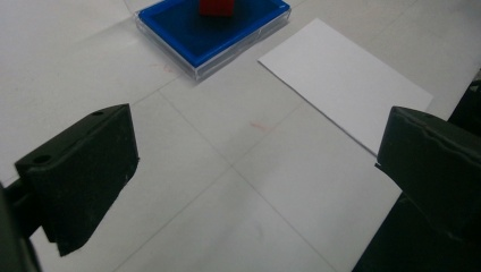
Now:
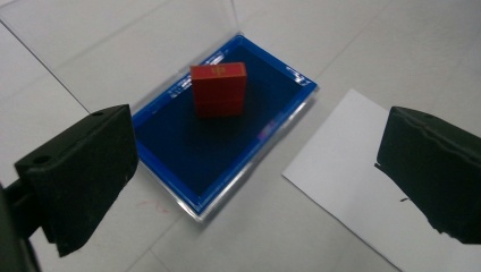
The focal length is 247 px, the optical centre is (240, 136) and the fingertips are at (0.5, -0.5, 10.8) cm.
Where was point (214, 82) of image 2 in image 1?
out of view
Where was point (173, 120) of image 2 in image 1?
[181, 13]
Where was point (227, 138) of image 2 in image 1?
[220, 28]
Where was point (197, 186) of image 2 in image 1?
[196, 51]
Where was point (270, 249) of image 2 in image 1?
[244, 100]
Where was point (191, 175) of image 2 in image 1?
[191, 44]
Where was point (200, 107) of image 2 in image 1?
[202, 2]
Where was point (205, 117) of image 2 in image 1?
[205, 14]
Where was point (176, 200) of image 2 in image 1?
[178, 56]
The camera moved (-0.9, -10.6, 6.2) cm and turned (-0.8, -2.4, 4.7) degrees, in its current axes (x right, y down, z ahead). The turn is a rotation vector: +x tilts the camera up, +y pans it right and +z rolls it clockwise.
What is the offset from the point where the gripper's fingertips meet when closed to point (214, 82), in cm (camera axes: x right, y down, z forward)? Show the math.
In image 1: out of view, so can't triangulate
Estimated depth ≈ 15.0 cm
Right of the camera = (x − centre x) × depth ÷ focal length = (214 − 240) × 15.0 ÷ 247 = -1.6 cm
Down from the camera = (y − centre y) × depth ÷ focal length = (82 − 136) × 15.0 ÷ 247 = -3.3 cm
Offset = (right, down, depth) − fingertips = (-1.6, -3.3, 15.0) − (0.5, -0.5, 10.8) = (-2.1, -2.8, 4.2) cm
Between the fingers? no
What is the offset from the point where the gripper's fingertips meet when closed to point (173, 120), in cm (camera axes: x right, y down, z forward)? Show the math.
In image 1: (181, 13)
Lens distortion: small
Corrected for the turn = (181, 13) rotated by (0.8, 2.4, -4.7) degrees = (182, 15)
Disparity in y = 15 − 120 = -105 px
Pixels from centre = 15 − 136 = -121 px
Depth = (focal length × move down − pixels from centre × move ahead) ÷ disparity = (247 × (-10.6) − (-121) × 6.2) ÷ (-105) = (-2618.2 − (-750.2)) ÷ (-105) = -1868 ÷ (-105) = 17.8 cm
Right of the camera = (x − centre x) × depth ÷ focal length = (173 − 240) × 17.8 ÷ 247 = -4.8 cm
Down from the camera = (y − centre y) × depth ÷ focal length = (120 − 136) × 17.8 ÷ 247 = -1.2 cm
Offset = (right, down, depth) − fingertips = (-4.8, -1.2, 17.8) − (0.5, -0.5, 10.8) = (-5.3, -0.7, 7.0) cm
Between the fingers? no
